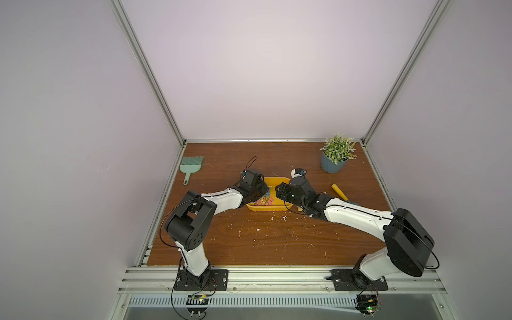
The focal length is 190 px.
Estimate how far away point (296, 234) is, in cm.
86.0
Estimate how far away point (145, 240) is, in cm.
90.1
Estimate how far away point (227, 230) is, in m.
0.88
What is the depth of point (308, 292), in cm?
72.4
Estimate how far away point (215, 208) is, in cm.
50.6
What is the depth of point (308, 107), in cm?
111.4
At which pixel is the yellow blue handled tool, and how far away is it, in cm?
(334, 186), 99.7 cm
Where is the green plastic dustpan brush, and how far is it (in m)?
(190, 164), 1.122 m
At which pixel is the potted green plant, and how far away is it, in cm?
(337, 150), 95.7 cm
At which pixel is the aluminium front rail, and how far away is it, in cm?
(278, 278), 76.2 cm
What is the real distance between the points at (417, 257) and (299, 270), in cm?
46.2
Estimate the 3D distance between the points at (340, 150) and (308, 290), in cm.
61.8
